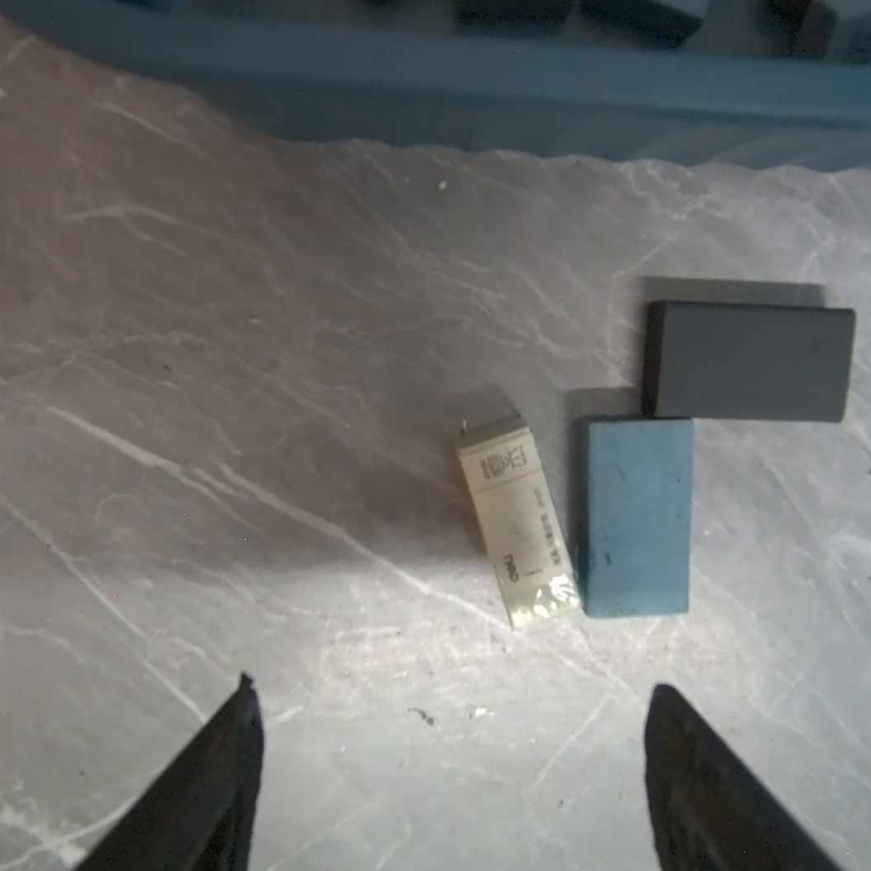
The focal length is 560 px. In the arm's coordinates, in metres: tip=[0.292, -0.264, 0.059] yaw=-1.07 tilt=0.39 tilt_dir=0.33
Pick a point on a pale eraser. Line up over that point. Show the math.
Pale eraser: at (501, 461)
Spot straight below the gripper: (447, 602)
Gap right in the picture ~ 0.012 m
Gap up in the picture ~ 0.036 m
Picture right, in the arm's axes = (cos(yaw), sin(yaw)) = (cos(-1.07), sin(-1.07)) = (0.480, -0.877)
Picture up, in the arm's axes = (-sin(yaw), cos(yaw)) = (0.877, 0.480)
Move = gap right * picture right + gap up * picture up = 0.012 * (0.480, -0.877) + 0.036 * (0.877, 0.480) = (0.037, 0.007) m
New position = tip + move = (0.292, -0.264) + (0.037, 0.007) = (0.329, -0.257) m
Length of the move = sqrt(0.037**2 + 0.007**2) = 0.038 m
Already lined up (within 0.02 m)? 0.038 >= 0.02, so no
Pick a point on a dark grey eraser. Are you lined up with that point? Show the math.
Dark grey eraser: at (738, 361)
Spot straight below the gripper: (447, 602)
Gap right in the picture ~ 0.066 m
Gap up in the picture ~ 0.056 m
Picture right, in the arm's axes = (cos(yaw), sin(yaw)) = (cos(-1.07), sin(-1.07)) = (0.480, -0.877)
Picture up, in the arm's axes = (-sin(yaw), cos(yaw)) = (0.877, 0.480)
Move = gap right * picture right + gap up * picture up = 0.066 * (0.480, -0.877) + 0.056 * (0.877, 0.480) = (0.081, -0.031) m
New position = tip + move = (0.292, -0.264) + (0.081, -0.031) = (0.373, -0.295) m
Length of the move = sqrt(0.081**2 + (-0.031)**2) = 0.087 m
Lined up (within 0.02 m)? 0.087 >= 0.02, so no
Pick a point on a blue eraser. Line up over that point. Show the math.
Blue eraser: at (633, 450)
Spot straight below the gripper: (447, 602)
Gap right in the picture ~ 0.042 m
Gap up in the picture ~ 0.037 m
Picture right, in the arm's axes = (cos(yaw), sin(yaw)) = (cos(-1.07), sin(-1.07)) = (0.480, -0.877)
Picture up, in the arm's axes = (-sin(yaw), cos(yaw)) = (0.877, 0.480)
Move = gap right * picture right + gap up * picture up = 0.042 * (0.480, -0.877) + 0.037 * (0.877, 0.480) = (0.053, -0.019) m
New position = tip + move = (0.292, -0.264) + (0.053, -0.019) = (0.345, -0.283) m
Length of the move = sqrt(0.053**2 + (-0.019)**2) = 0.056 m
Already lined up (within 0.02 m)? 0.056 >= 0.02, so no
